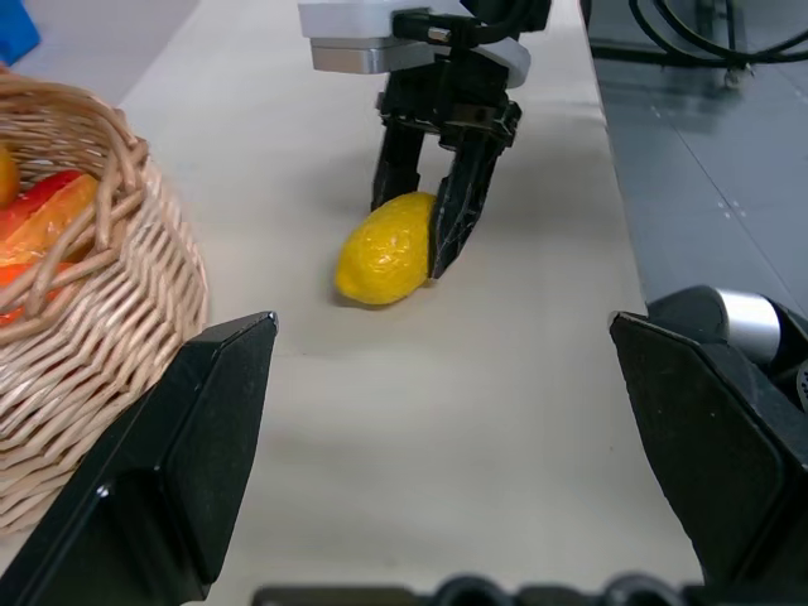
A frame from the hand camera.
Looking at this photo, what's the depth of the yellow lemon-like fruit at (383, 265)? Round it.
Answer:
About 24cm from the camera.
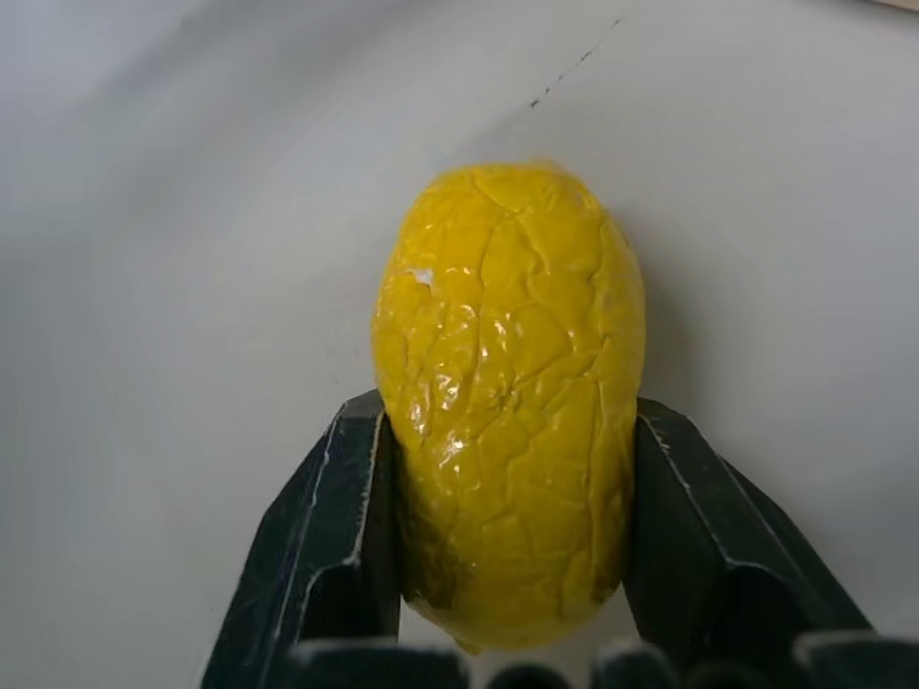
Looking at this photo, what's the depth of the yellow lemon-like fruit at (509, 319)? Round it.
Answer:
About 7cm from the camera.
